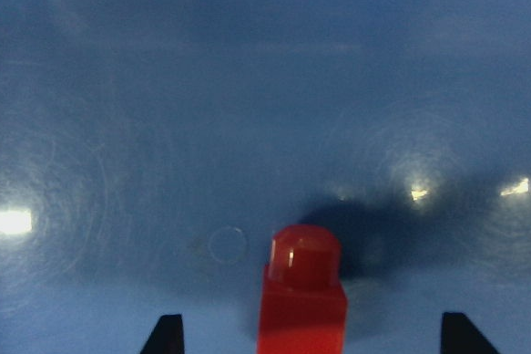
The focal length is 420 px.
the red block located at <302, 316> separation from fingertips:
0.011 m
